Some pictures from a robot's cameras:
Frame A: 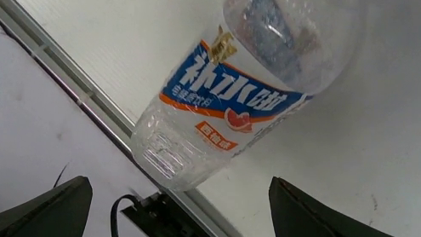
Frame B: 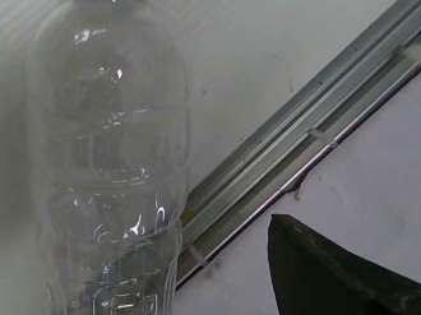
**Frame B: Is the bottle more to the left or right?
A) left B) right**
A)

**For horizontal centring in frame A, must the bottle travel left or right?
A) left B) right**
A)

